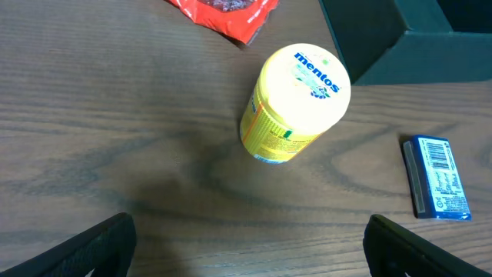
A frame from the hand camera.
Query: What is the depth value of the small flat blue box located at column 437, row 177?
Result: 8.7 in
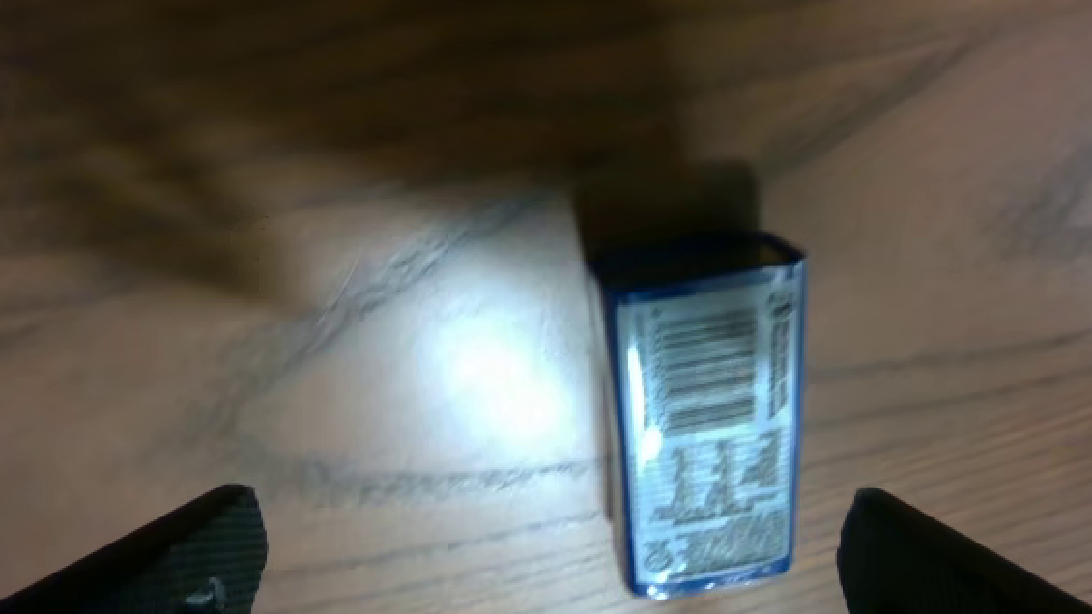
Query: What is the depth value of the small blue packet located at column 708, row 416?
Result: 4.7 in
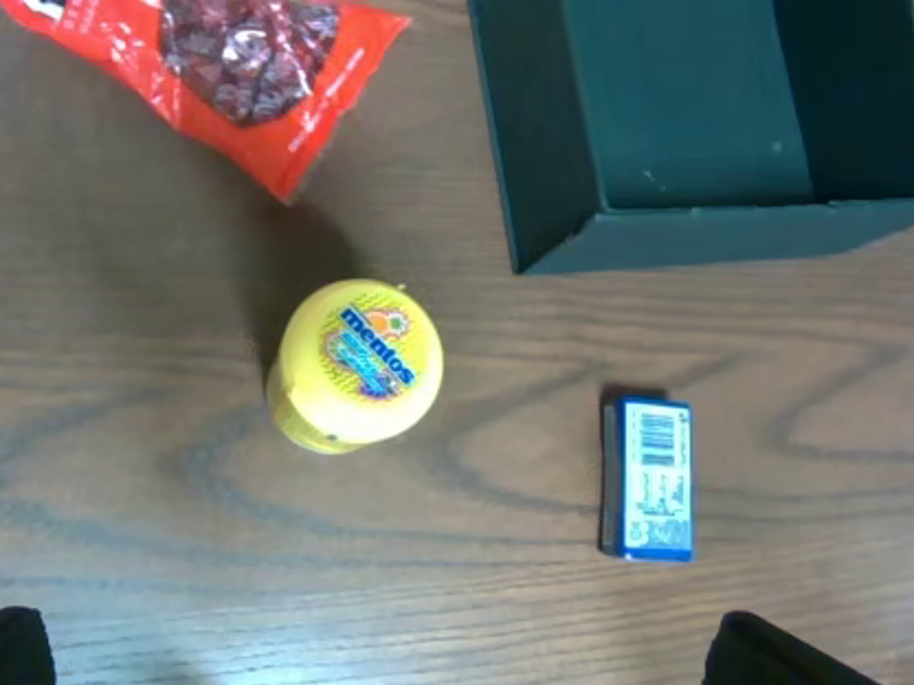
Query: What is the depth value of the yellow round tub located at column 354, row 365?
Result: 9.4 in
